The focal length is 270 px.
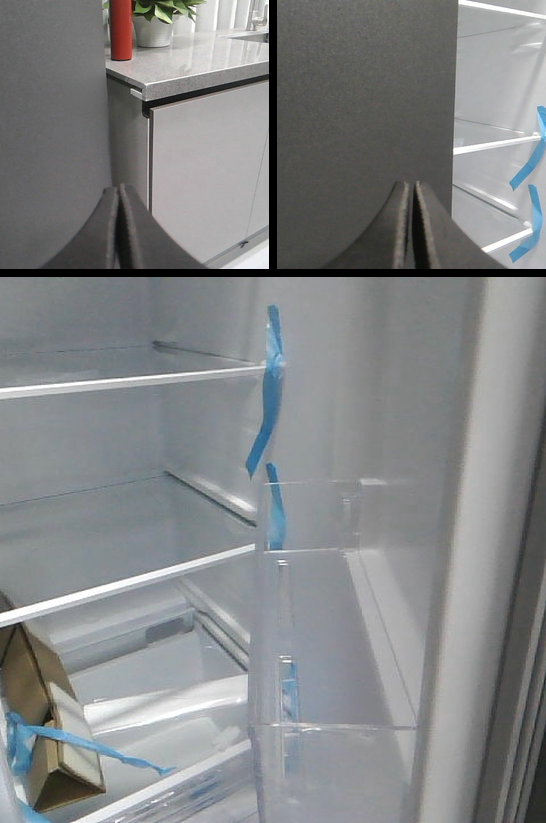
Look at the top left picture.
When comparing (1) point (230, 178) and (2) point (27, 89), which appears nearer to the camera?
(2) point (27, 89)

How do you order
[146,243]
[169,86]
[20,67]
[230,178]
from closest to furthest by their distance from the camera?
[146,243] → [20,67] → [169,86] → [230,178]

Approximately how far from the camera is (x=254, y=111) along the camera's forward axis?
3.175 feet

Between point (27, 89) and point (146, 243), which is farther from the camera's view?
point (27, 89)

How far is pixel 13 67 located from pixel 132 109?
36.5 centimetres

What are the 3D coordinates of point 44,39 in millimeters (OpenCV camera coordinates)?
(-166, -174, 495)

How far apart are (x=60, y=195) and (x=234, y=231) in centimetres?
87.0

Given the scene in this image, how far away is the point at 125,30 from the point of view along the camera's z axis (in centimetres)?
88.6

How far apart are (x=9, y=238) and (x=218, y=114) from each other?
664 mm

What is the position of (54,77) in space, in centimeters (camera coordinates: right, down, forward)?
(-15.9, -11.3, 53.6)

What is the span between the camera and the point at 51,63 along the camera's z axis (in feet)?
1.71

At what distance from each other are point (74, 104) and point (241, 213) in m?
0.93

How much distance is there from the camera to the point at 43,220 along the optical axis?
0.63 metres

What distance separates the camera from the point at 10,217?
0.58m

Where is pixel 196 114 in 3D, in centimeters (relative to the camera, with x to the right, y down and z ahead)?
(17.9, -5.8, 80.6)

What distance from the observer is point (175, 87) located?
0.72 metres

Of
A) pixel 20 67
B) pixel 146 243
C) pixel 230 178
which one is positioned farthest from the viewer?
pixel 230 178

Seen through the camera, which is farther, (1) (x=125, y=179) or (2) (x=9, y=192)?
(1) (x=125, y=179)

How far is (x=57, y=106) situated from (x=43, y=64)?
0.299 ft

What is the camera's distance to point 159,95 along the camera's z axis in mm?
702

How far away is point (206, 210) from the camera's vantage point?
102.6 centimetres

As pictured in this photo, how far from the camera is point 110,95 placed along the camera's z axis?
855 millimetres
